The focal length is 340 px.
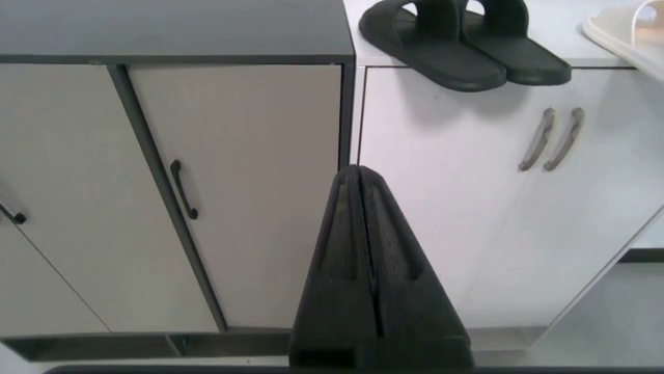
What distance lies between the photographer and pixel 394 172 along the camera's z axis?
7.62 inches

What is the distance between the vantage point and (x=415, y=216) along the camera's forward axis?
0.220 metres

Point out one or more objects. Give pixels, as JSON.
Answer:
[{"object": "black slippers", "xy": [468, 42]}, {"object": "handles", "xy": [543, 138]}]
